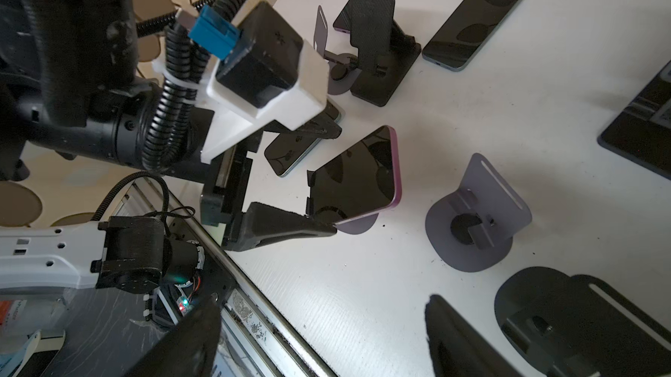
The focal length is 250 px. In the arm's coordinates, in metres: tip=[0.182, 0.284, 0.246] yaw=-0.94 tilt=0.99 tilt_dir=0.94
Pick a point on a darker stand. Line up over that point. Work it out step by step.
Darker stand: pixel (578, 321)
Going straight down, the gripper lands at: (409, 304)
Gap right in the picture: about 0.120 m
Gap up in the picture: about -0.008 m
Picture right, in the arm's axes = (cos(yaw), sin(yaw)) = (cos(-0.94), sin(-0.94)) = (0.590, -0.808)
Picture up, in the arm's axes = (-sin(yaw), cos(yaw)) = (0.808, 0.590)
Move = gap right * picture right + gap up * picture up = 0.120 * (0.590, -0.808) + (-0.008) * (0.808, 0.590) = (0.064, -0.102) m
New position = tip + move = (0.182, 0.284) + (0.064, -0.102) = (0.246, 0.182) m
Distance to move = sqrt(0.064^2 + (-0.102)^2) = 0.120 m
Lined up before moving (within 0.02 m)? 0.120 >= 0.02, so no
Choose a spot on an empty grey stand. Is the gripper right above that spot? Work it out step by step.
Empty grey stand: pixel (480, 214)
Going straight down, the gripper lands at: (409, 304)
Gap right in the picture: about 0.083 m
Gap up in the picture: about 0.073 m
Picture right, in the arm's axes = (cos(yaw), sin(yaw)) = (cos(-0.94), sin(-0.94)) = (0.590, -0.808)
Picture up, in the arm's axes = (-sin(yaw), cos(yaw)) = (0.808, 0.590)
Move = gap right * picture right + gap up * picture up = 0.083 * (0.590, -0.808) + 0.073 * (0.808, 0.590) = (0.108, -0.024) m
New position = tip + move = (0.182, 0.284) + (0.108, -0.024) = (0.290, 0.260) m
Distance to move = sqrt(0.108^2 + (-0.024)^2) = 0.111 m
Lined up (within 0.02 m)? 0.111 >= 0.02, so no
